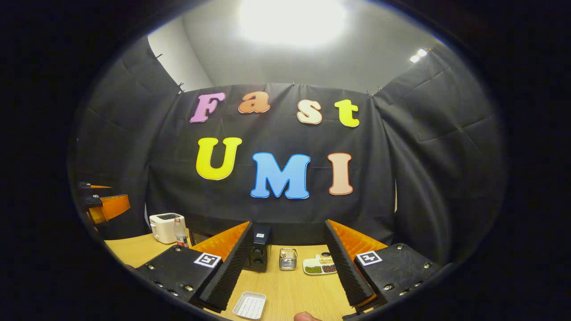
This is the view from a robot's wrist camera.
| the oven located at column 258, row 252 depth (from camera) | 41 cm. |
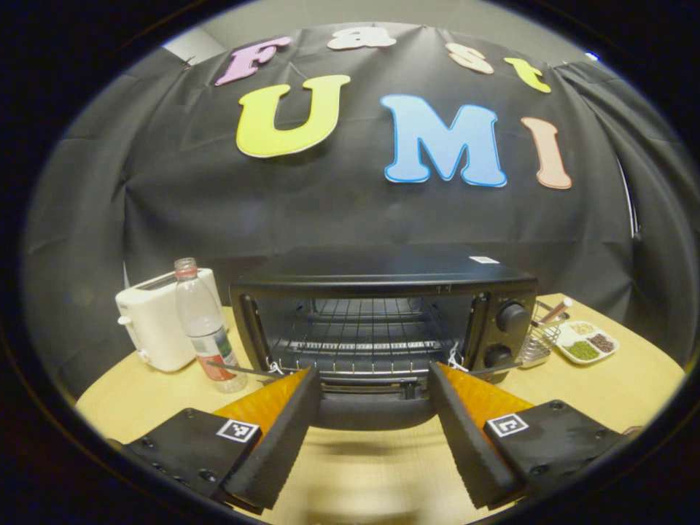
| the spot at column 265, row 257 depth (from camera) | 58 cm. |
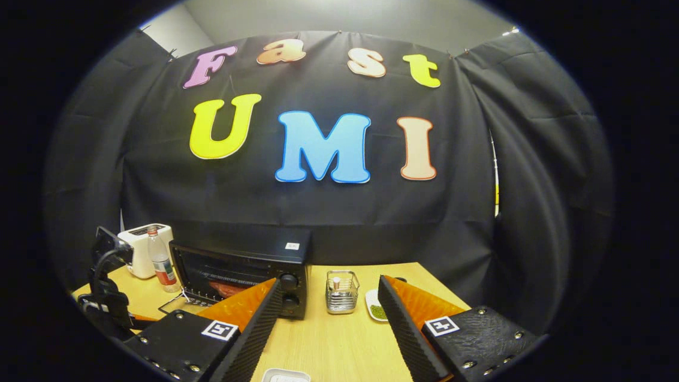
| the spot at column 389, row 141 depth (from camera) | 69 cm. |
